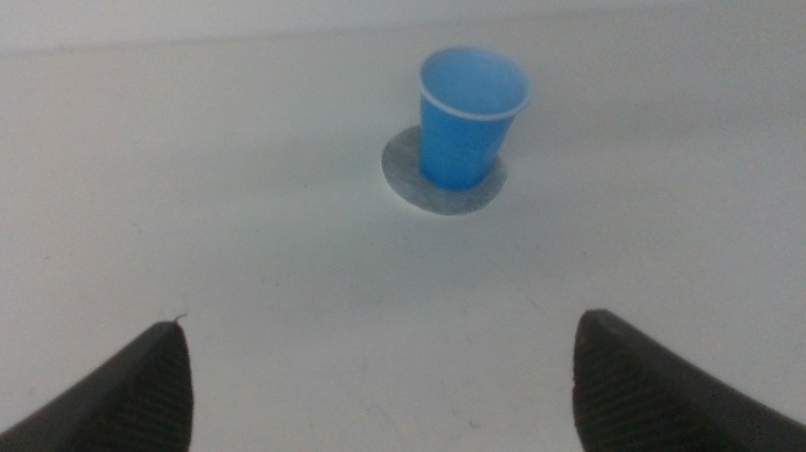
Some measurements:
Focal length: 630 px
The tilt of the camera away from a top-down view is 41 degrees.
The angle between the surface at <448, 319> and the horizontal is 0 degrees.
